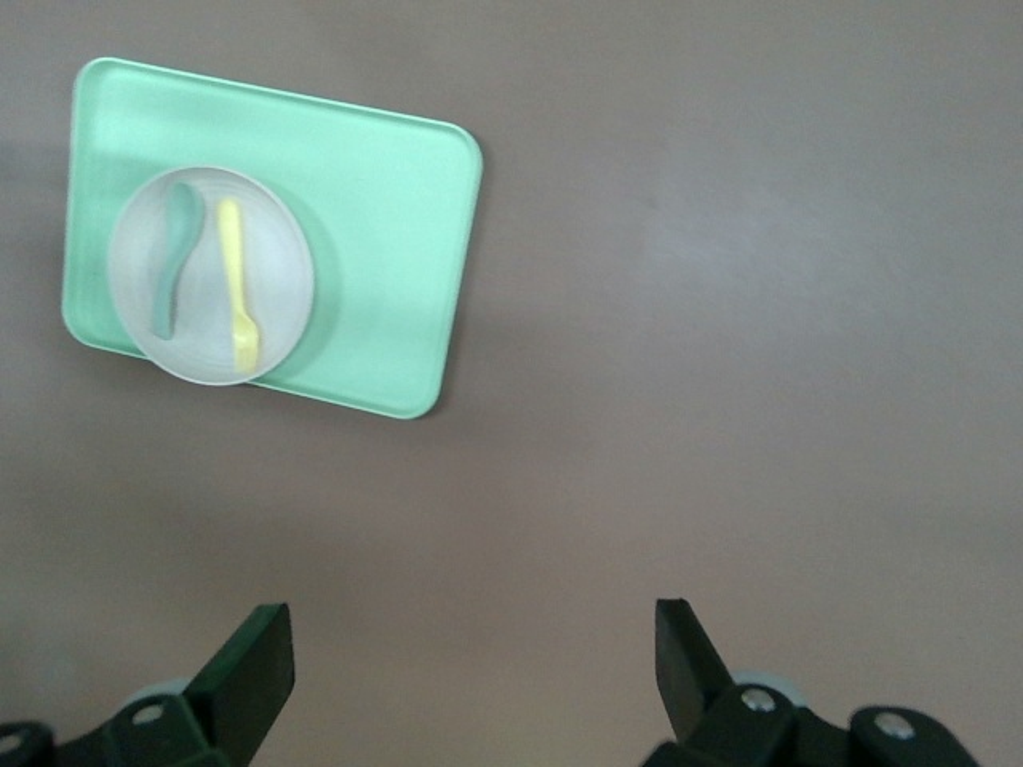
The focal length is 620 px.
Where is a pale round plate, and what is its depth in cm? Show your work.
Pixel: (197, 352)
Edges: (210, 168), (210, 384)
Span in the image = 384 - 168 = 216 px
Real span ≈ 19.7 cm
Depth = focal length × real span / span in the image = 620 × 19.7 / 216 = 56.5 cm
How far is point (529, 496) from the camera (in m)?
0.59
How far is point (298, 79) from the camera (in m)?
0.54
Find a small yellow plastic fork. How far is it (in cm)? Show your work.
Pixel: (229, 211)
Edges: (228, 199), (249, 371)
Span in the image = √((249 - 228)² + (371 - 199)²) = 173 px
Real span ≈ 15.9 cm
Depth = focal length × real span / span in the image = 620 × 15.9 / 173 = 57.0 cm
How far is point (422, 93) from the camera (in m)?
0.53
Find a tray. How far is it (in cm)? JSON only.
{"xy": [378, 184], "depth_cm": 54.8}
